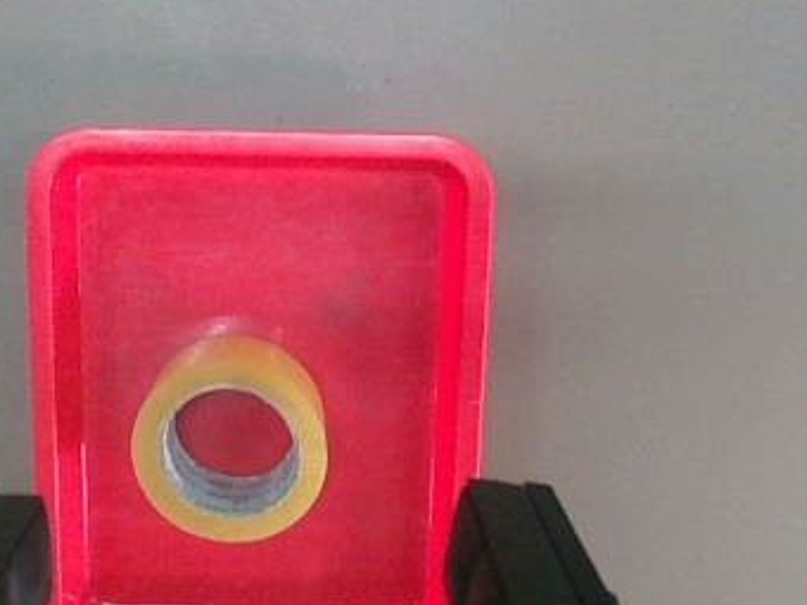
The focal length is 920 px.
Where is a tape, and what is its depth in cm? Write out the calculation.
Position in the image: (217, 506)
Opposite edges: (229, 335), (229, 542)
Size in pixels = 542 - 335 = 207 px
Real size ≈ 12.0 cm
Distance from the camera = focal length × real size / size in pixels = 920 × 12.0 / 207 = 53.3 cm
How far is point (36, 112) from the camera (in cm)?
54.4
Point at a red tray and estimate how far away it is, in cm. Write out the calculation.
Position in the image: (321, 247)
Opposite edges: (34, 399), (480, 399)
Size in pixels = 480 - 34 = 446 px
Real size ≈ 26.4 cm
Distance from the camera = focal length × real size / size in pixels = 920 × 26.4 / 446 = 54.5 cm
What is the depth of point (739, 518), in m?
0.585
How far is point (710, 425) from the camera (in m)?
0.575
